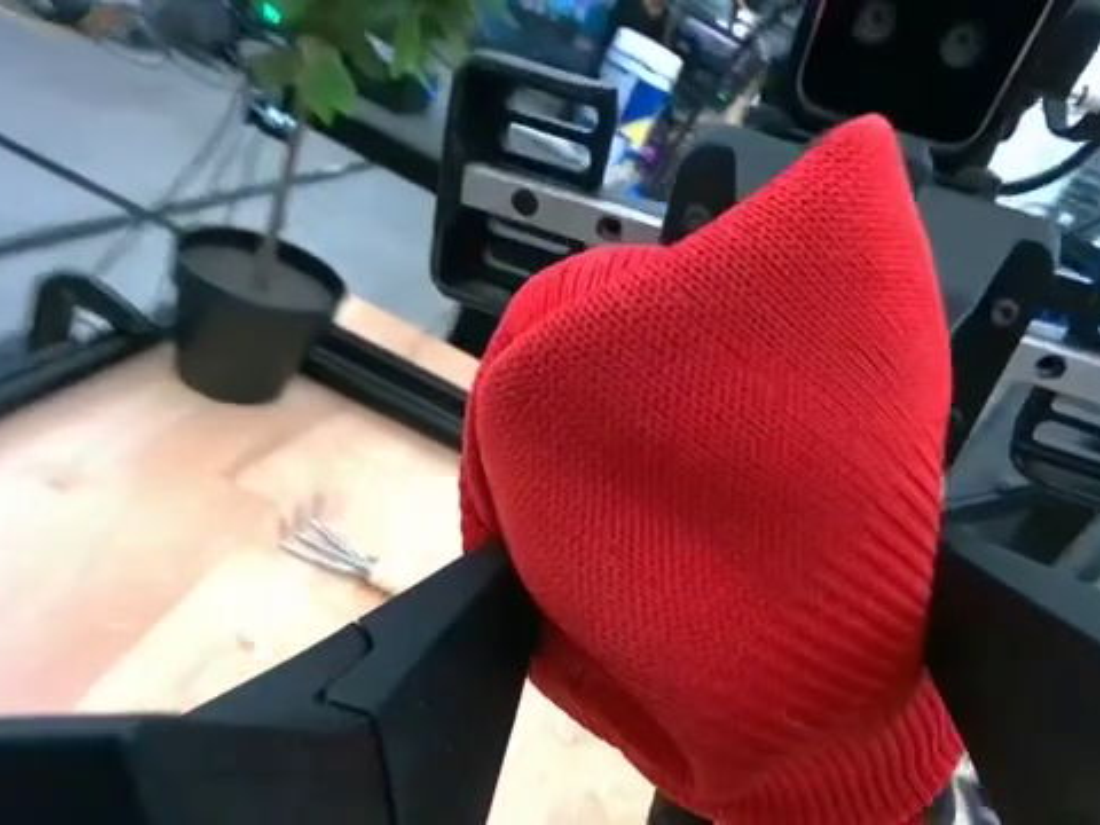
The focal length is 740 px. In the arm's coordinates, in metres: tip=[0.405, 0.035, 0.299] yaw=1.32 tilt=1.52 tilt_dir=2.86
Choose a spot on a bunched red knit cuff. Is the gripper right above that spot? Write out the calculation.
Bunched red knit cuff: at (709, 461)
Going straight down, the gripper lands at: (714, 549)
Gap right in the image ≈ -0.014 m
Gap up in the image ≈ -0.020 m (as if seen from straight overhead; perspective puts the point's pixel above the landing spot)
Image right, in the arm's axes = (cos(yaw), sin(yaw)) = (cos(1.32), sin(1.32)) = (0.248, 0.969)
Image up, in the arm's axes = (-sin(yaw), cos(yaw)) = (-0.969, 0.248)
Move = gap right × image right + gap up × image up = -0.014 × (0.248, 0.969) + (-0.020) × (-0.969, 0.248) = (0.016, -0.019) m
Goal = tip + move = (0.405, 0.035) + (0.016, -0.019) = (0.421, 0.016) m
Distance to move = √(0.016² + (-0.019)²) = 0.025 m
Lined up (within 0.02 m)? 0.025 ≥ 0.02, so no
